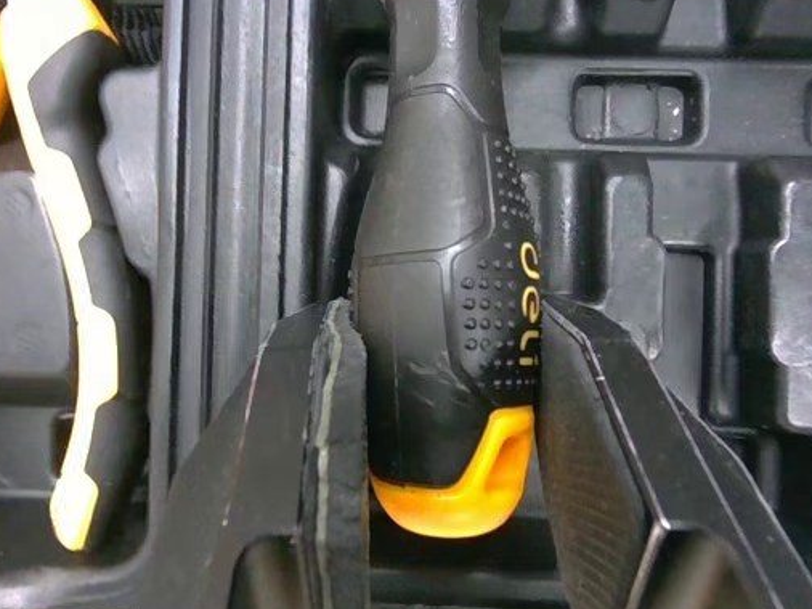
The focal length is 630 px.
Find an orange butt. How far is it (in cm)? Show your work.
Pixel: (467, 498)
Edge pixels: (396, 522), (532, 449)
Size in the image = √((532 - 396)² + (522 - 449)²) = 154 px
Physical size ≈ 2.0 cm
Depth = focal length · physical size / size in the image = 630 · 2.0 / 154 = 8.2 cm
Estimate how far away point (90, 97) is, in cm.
10.9
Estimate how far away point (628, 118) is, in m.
0.121
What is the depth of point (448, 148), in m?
0.084
